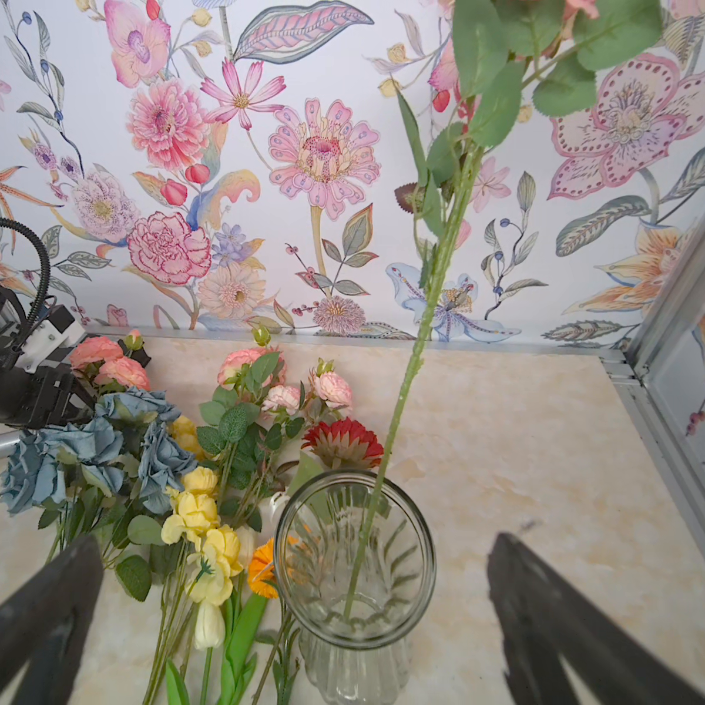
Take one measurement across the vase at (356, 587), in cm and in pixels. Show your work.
Physical size ≈ 9.0 cm
Endpoints: (278, 587), (433, 587)
Size in pixels = 433 - 278 = 155 px
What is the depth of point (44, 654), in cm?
8.0
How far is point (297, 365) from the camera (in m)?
0.670
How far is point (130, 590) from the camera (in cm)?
41.4
